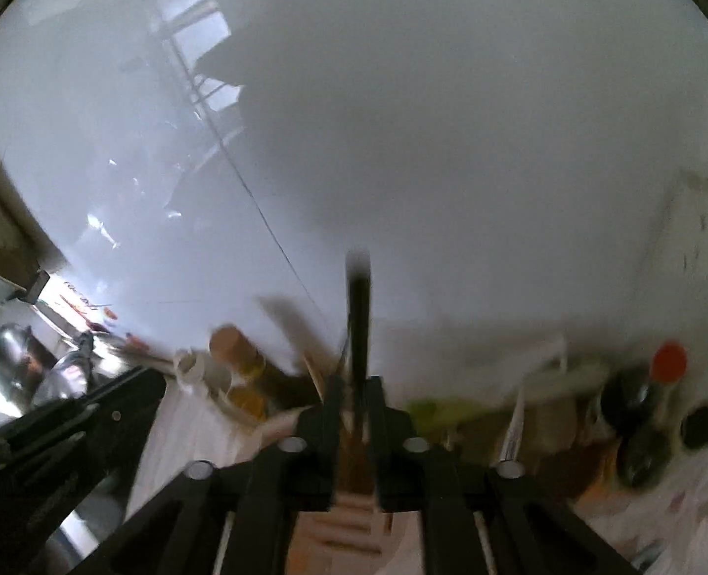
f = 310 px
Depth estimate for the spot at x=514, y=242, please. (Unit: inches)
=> Around 7.2 in
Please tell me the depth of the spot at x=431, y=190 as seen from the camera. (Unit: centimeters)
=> Around 17.2 cm
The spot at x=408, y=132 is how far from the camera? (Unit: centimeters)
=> Around 14.7 cm
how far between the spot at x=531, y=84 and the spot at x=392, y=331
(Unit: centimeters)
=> Around 23.6 cm
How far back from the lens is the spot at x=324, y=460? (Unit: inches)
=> Around 2.7 in
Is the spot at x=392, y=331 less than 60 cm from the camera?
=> Yes
